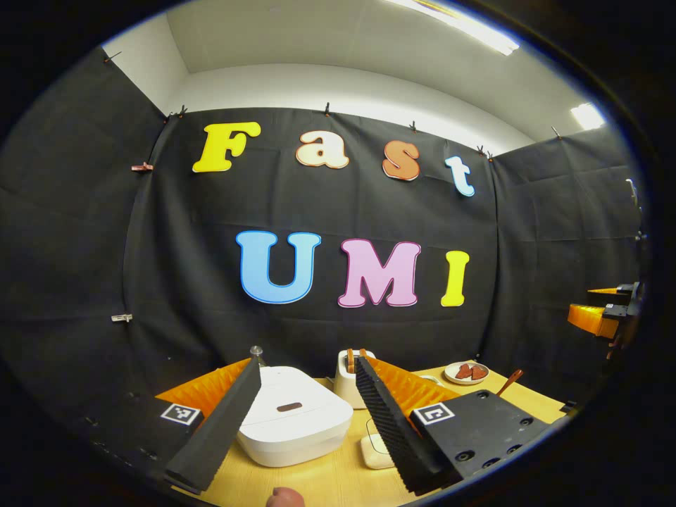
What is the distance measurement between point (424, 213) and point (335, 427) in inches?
36.72

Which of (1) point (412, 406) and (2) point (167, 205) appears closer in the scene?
(1) point (412, 406)

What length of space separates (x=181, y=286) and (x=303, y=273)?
19.73 inches

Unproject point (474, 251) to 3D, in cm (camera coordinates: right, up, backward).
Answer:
(67.9, 1.3, -97.3)

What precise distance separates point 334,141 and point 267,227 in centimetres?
54.5

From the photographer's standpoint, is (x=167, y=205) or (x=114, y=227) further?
(x=167, y=205)

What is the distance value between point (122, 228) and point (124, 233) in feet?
0.088

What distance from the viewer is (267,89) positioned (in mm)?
890

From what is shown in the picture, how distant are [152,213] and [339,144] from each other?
0.908 m

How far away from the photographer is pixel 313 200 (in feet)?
2.854

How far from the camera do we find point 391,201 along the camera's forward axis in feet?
3.011

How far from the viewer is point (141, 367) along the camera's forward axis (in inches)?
22.45

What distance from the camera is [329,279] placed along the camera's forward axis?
2.803 feet

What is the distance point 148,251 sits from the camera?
695mm

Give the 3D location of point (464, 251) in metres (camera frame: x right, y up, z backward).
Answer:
(0.606, 0.012, -0.957)

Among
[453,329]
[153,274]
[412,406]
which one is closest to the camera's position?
[412,406]

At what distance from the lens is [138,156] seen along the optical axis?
625 mm

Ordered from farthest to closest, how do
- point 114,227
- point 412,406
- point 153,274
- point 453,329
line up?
point 453,329 → point 153,274 → point 114,227 → point 412,406

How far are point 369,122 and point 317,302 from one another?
983 mm

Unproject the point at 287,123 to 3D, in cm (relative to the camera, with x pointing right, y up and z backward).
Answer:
(-21.0, 69.6, -87.7)

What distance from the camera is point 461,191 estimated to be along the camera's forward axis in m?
0.986

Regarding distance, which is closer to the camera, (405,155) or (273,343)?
(273,343)

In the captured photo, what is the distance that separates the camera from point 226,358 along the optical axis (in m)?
0.742
